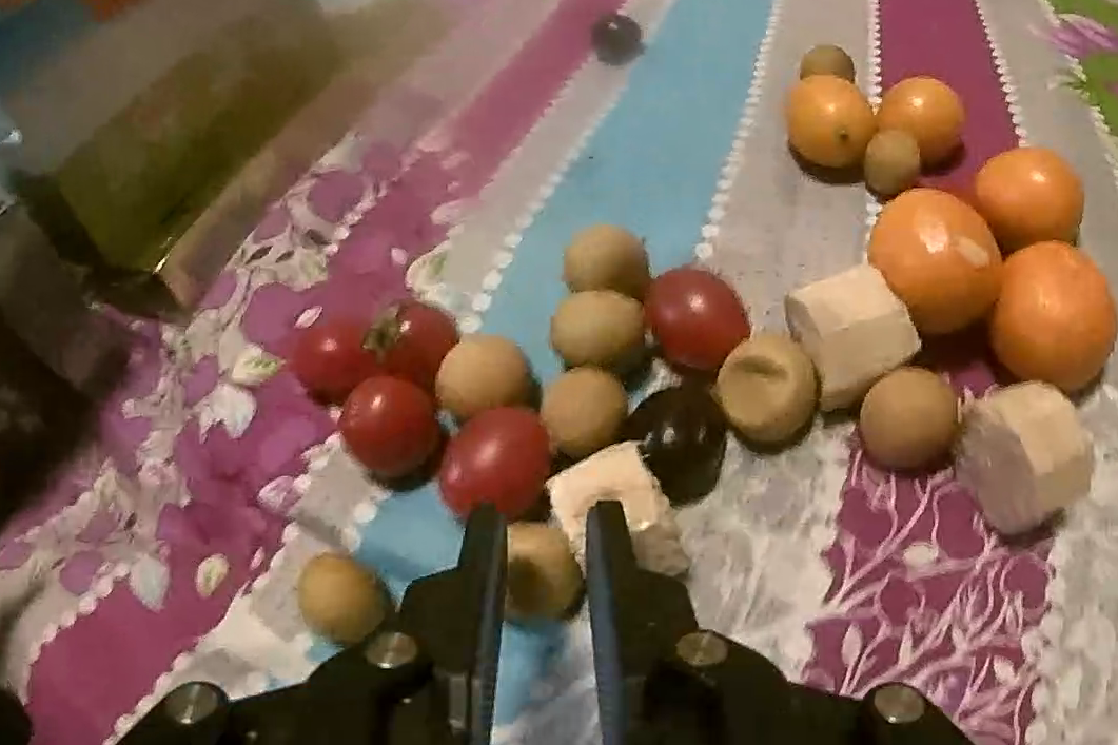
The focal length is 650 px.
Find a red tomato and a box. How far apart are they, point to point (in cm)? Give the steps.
Red tomato: at (496, 459), depth ≈ 15.4 cm
Box: at (122, 37), depth ≈ 19.3 cm
Gap across the image ≈ 21.8 cm
Depth gap = 19.3 - 15.4 = 3.9 cm
Total distance = √(gap across the image² + depth gap²) = √(21.8² + 3.9²) = 22.1 cm
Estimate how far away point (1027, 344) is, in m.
0.132
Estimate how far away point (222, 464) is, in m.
0.194
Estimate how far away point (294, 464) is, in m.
0.188
